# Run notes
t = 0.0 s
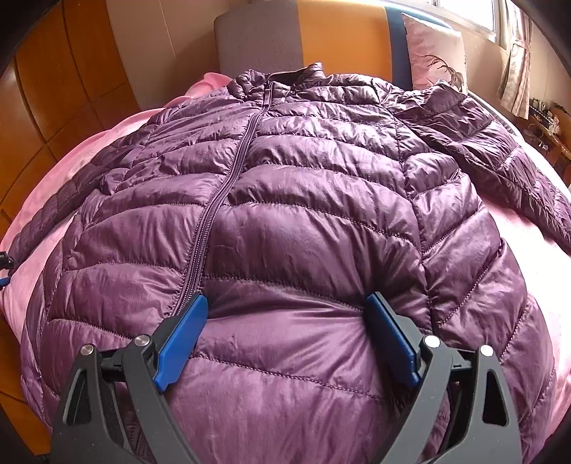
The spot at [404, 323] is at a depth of 0.075 m.
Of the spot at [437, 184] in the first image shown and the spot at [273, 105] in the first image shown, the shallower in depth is the spot at [437, 184] in the first image shown.
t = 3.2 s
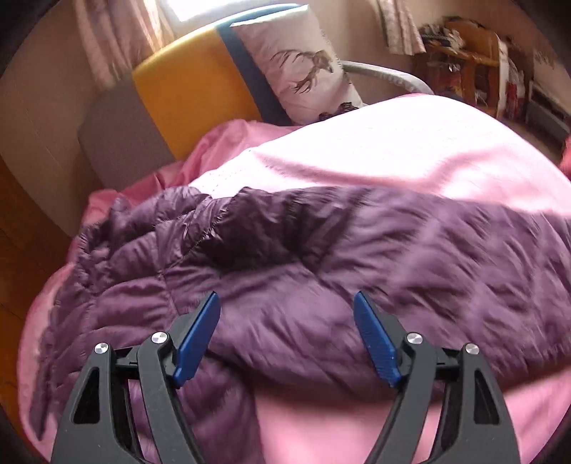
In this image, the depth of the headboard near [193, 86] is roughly 0.692 m.
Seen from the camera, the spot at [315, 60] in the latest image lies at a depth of 0.656 m.
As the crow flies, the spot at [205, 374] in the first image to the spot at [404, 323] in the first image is 0.085 m.
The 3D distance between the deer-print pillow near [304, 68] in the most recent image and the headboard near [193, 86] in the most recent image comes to 0.459 m.
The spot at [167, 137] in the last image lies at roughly 0.768 m from the camera.
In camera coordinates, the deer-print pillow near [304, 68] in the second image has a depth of 0.663 m.
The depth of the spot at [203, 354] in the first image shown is 0.085 m.
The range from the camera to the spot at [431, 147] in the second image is 0.207 m.
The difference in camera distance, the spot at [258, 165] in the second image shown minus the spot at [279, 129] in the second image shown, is -0.456 m.
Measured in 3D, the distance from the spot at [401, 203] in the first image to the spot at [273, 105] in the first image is 0.214 m.
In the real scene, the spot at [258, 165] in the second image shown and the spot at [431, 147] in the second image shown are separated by 0.229 m, point to point.
